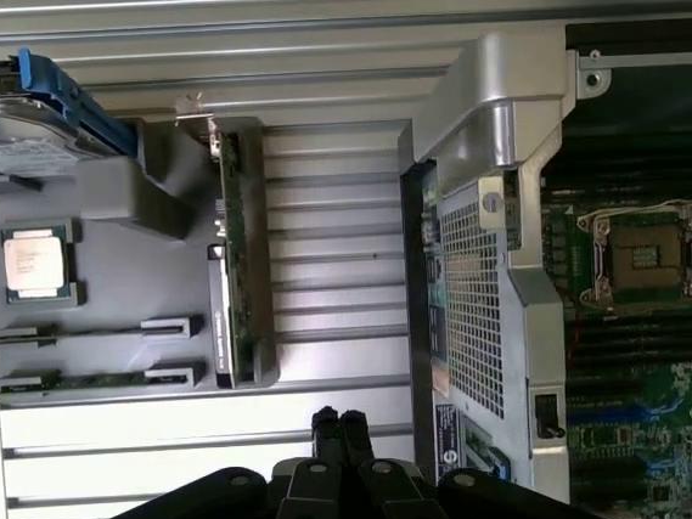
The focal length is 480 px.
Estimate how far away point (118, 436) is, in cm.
37.3
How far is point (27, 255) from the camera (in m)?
0.344
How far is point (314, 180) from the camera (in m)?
0.369
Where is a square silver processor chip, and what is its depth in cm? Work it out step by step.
Location: (33, 254)
Edges: (33, 230), (36, 297)
Size in pixels = √((36 − 33)² + (297 − 230)²) = 67 px
Physical size ≈ 4.9 cm
Depth = focal length × physical size ÷ size in pixels = 480 × 4.9 ÷ 67 = 35.1 cm
